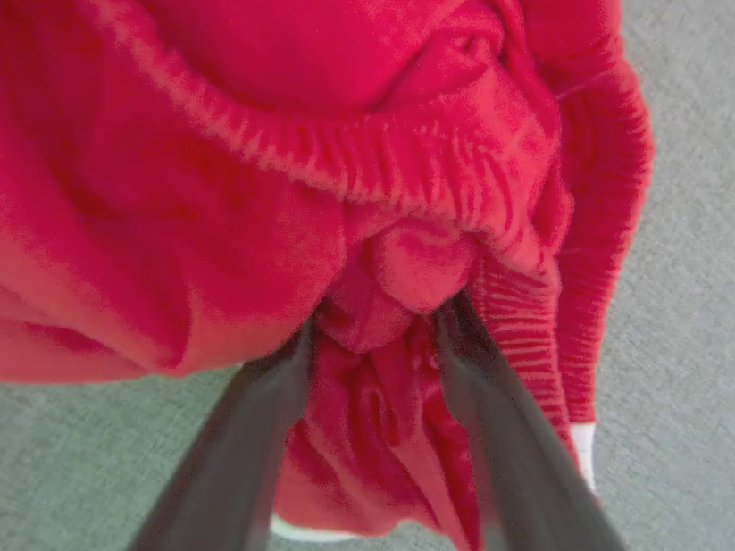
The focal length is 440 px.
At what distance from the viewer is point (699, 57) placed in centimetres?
13.1

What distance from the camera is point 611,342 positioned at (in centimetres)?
12.8

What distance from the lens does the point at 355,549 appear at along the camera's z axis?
11.7 centimetres

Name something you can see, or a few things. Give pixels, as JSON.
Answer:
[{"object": "gathered elastic waistband", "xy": [368, 161]}]

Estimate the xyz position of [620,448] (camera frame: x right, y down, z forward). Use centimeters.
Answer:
(7.5, 5.2, 13.2)

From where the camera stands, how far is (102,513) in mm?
103

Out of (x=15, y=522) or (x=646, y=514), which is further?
(x=646, y=514)

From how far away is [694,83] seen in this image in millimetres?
131

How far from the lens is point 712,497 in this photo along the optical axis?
0.145 meters

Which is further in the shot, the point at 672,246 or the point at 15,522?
the point at 672,246

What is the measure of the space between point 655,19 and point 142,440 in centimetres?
18.1

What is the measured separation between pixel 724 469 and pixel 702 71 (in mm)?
128

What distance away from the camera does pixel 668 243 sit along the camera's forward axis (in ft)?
0.431

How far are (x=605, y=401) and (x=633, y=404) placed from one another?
0.035ft

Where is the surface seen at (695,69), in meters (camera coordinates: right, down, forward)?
(0.100, -0.063, 0.131)

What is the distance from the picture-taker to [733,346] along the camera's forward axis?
0.465ft

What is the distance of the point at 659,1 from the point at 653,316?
0.094 meters
